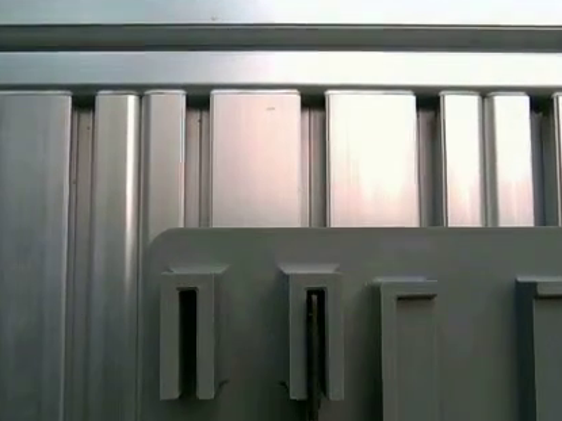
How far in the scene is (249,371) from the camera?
0.170 meters

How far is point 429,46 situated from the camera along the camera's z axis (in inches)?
7.53

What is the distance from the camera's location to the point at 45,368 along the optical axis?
17.0 cm

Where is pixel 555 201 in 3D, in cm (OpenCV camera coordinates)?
(9.4, -0.3, 18.9)

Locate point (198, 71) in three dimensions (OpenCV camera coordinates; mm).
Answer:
(-28, -47, 183)

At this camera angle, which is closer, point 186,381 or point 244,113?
point 186,381

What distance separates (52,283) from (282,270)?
0.251ft

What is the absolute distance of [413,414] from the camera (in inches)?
6.44

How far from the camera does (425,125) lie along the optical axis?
192 mm

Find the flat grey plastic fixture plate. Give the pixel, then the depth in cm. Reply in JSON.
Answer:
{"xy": [470, 253], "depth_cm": 17.8}

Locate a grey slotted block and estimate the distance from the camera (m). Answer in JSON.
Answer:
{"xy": [295, 336], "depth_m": 0.156}

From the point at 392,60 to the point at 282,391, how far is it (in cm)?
11.7

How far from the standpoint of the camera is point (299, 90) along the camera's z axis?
0.612 ft

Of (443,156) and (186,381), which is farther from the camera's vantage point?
(443,156)

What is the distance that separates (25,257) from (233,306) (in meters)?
0.072

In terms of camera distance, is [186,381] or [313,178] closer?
[186,381]

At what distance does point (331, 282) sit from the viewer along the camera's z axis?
156 mm

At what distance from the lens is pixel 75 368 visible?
17.1cm

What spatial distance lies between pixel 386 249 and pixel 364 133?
4.0 cm
